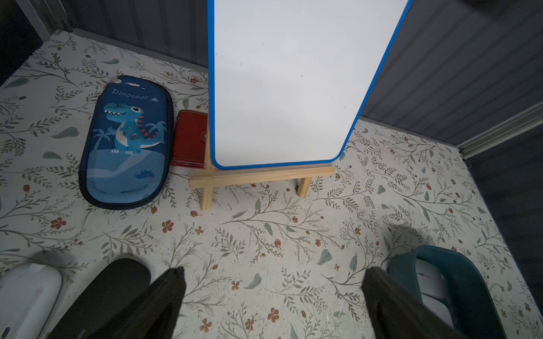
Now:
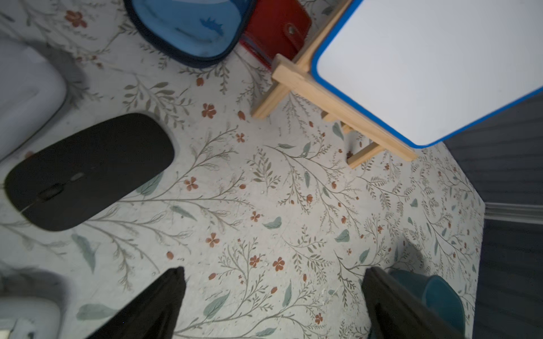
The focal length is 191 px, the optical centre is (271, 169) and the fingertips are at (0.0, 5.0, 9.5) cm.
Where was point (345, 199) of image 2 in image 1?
[311, 225]
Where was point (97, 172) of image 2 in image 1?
[97, 318]
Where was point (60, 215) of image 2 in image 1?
out of view
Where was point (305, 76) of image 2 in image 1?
[211, 174]
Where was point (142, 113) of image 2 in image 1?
[118, 259]
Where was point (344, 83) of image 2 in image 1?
[244, 160]
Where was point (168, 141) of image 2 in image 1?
[143, 267]
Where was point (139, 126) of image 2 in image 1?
[118, 269]
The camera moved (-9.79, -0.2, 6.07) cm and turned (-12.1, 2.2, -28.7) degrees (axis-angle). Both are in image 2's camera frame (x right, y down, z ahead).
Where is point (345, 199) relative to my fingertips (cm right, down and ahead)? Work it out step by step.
Match in image 1: (311, 225)
Lens distortion: small
With the camera's turn undone = (311, 225) rotated by (12.1, -2.2, 28.7) degrees = (282, 194)
Disparity in x = 282 - 345 = -63 px
Pixels from centre = 282 - 271 = 11 px
Depth = (focal length * move right - pixels from centre * move ahead) / disparity = (191 * (-9.79) - 11 * 6.07) / (-63) = (-1869.89 - 66.77) / (-63) = -1936.66 / (-63) = 30.7 cm
Right of the camera ≈ 12.0 cm
Down from the camera ≈ 4.6 cm
From the fingertips = (right, down, depth) - fingertips = (12.0, 4.6, 30.7) - (0.0, 5.0, 9.5) = (12.0, -0.4, 21.2) cm
Between the fingers? no
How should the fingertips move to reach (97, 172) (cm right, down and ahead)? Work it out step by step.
Match in image 1: (97, 318)
Lens distortion: small
With the camera's turn undone = (97, 318) rotated by (12.1, -2.2, 28.7) degrees = (60, 174)
Disparity in x = 60 - 97 = -37 px
Pixels from centre = 60 - 271 = -211 px
Depth = (focal length * move right - pixels from centre * move ahead) / disparity = (191 * (-9.79) - (-211) * 6.07) / (-37) = (-1869.89 - (-1280.77)) / (-37) = -589.12 / (-37) = 15.9 cm
Right of the camera = (x - centre x) * depth / focal length = (97 - 271) * 15.9 / 191 = -14.5 cm
Down from the camera = (y - centre y) * depth / focal length = (172 - 169) * 15.9 / 191 = 0.2 cm
From the fingertips = (right, down, depth) - fingertips = (-14.5, 0.2, 15.9) - (0.0, 5.0, 9.5) = (-14.5, -4.8, 6.4) cm
Between the fingers? no
